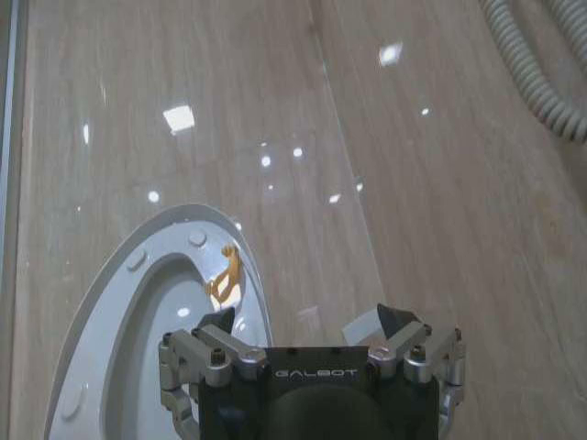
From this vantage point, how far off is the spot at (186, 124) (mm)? That's 918 millimeters.
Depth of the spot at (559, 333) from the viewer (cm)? About 28.2 centimeters from the camera.
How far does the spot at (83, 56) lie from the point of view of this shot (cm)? Somewhere near 103.0 centimeters.
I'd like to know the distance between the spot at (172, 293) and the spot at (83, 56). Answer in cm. Close to 83.3 centimeters.
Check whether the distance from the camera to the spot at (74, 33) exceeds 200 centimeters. No.
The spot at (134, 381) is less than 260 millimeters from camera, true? No.
